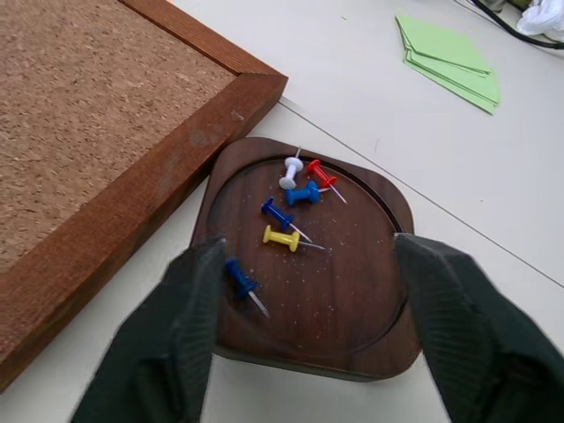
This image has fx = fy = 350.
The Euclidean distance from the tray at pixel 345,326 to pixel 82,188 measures 102 millimeters.
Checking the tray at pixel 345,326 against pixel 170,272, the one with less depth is pixel 170,272.
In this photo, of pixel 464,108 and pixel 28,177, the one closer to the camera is pixel 28,177.
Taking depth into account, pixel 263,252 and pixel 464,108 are 220 millimeters apart.
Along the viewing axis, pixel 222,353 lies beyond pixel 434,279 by 36 millimeters.
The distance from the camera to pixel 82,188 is 114 millimeters.
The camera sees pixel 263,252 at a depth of 131 millimeters.
